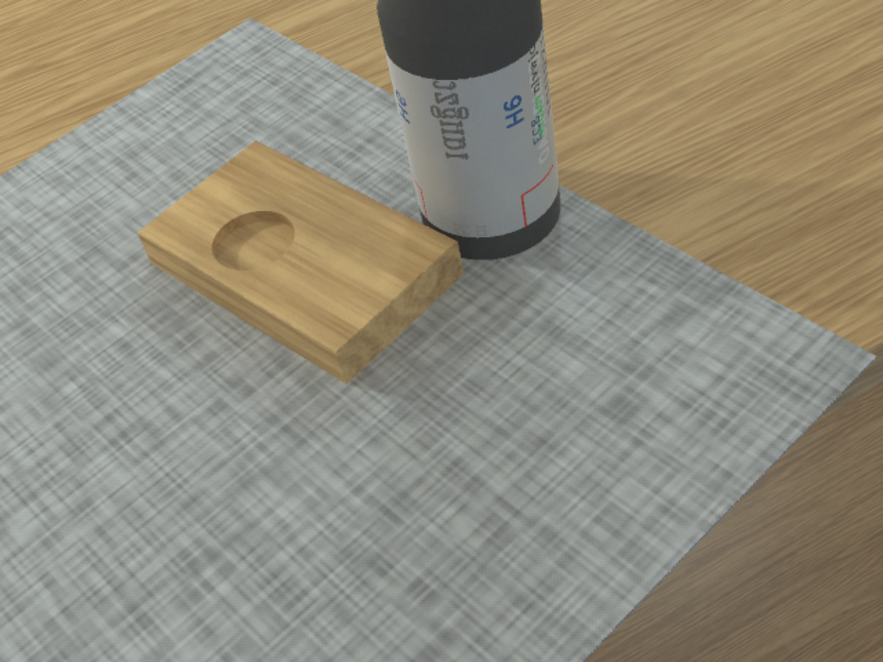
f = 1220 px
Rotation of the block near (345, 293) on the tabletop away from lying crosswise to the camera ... 41 deg
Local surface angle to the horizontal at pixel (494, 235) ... 89 deg
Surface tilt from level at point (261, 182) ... 0 deg
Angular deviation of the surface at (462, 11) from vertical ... 31 deg
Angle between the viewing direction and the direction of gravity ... 43 deg
